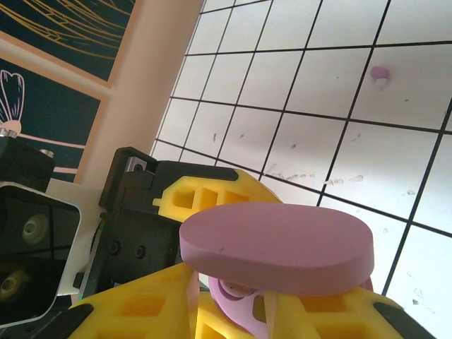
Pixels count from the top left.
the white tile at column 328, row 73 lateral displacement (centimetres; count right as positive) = 14.0
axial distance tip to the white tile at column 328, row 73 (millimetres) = 340
